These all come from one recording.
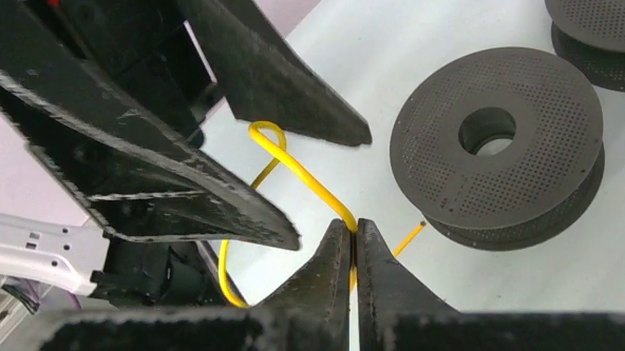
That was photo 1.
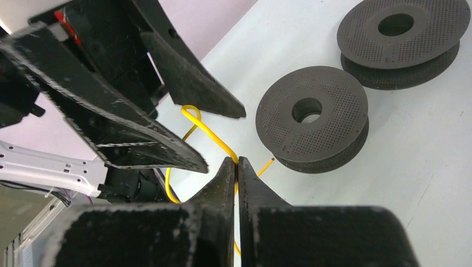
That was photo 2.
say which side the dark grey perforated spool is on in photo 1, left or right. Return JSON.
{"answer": "right"}
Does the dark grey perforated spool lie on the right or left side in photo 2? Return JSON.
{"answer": "right"}
